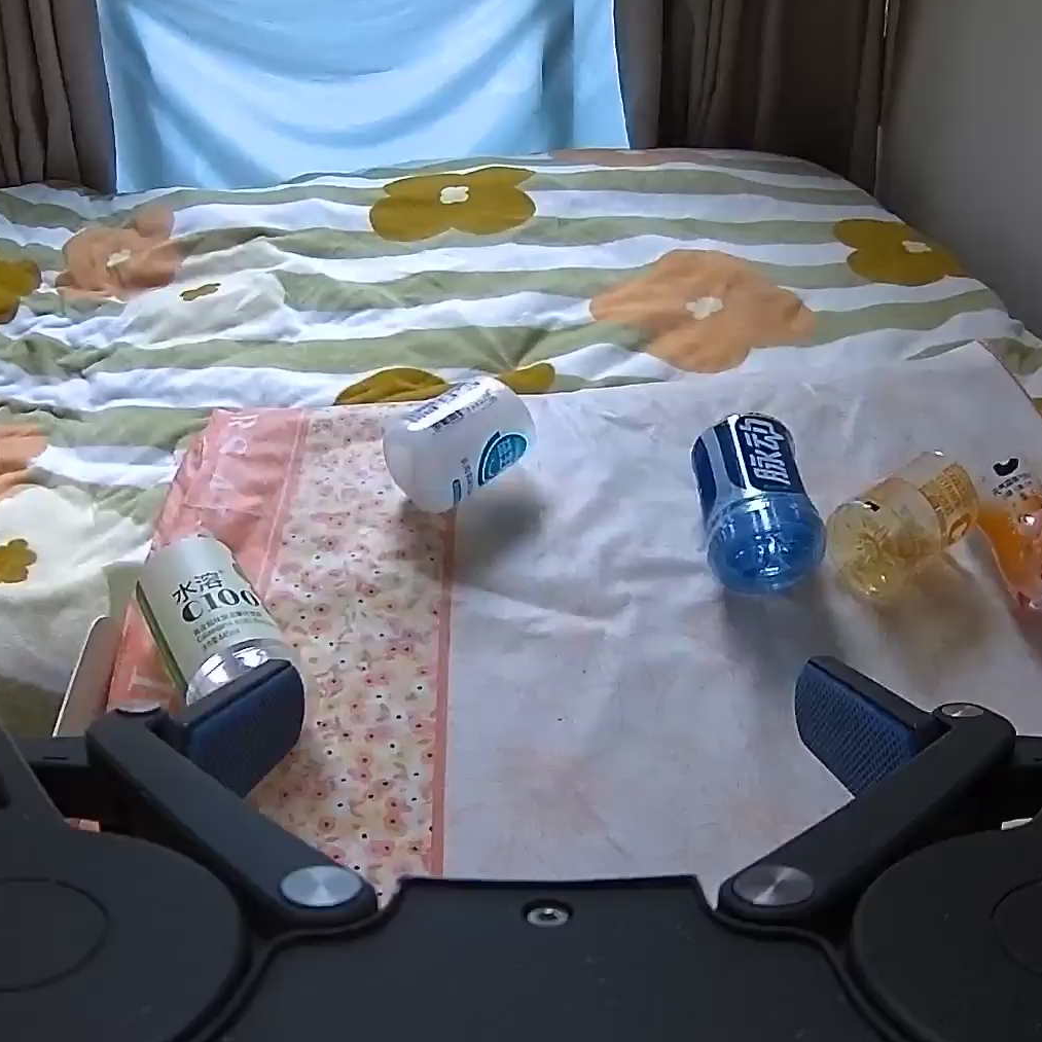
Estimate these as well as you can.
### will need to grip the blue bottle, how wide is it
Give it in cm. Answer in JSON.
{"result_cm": 5.6}

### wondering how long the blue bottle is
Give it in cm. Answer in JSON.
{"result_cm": 10.1}

